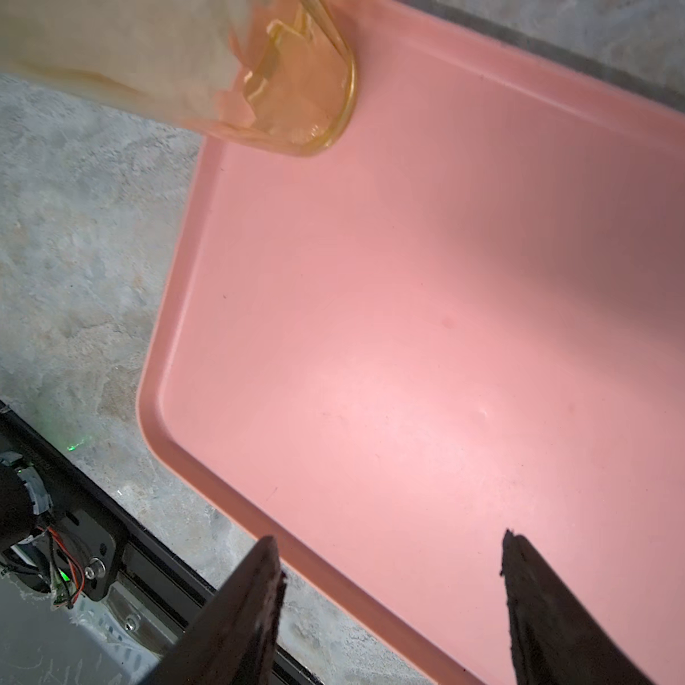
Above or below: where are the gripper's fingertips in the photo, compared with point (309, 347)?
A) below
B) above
A)
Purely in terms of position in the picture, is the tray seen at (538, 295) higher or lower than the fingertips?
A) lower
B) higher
B)
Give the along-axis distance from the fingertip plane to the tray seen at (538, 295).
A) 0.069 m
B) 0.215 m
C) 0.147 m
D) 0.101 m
D)
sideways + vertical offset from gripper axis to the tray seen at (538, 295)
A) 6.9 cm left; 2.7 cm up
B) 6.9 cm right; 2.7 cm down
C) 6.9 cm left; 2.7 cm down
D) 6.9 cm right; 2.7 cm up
D)
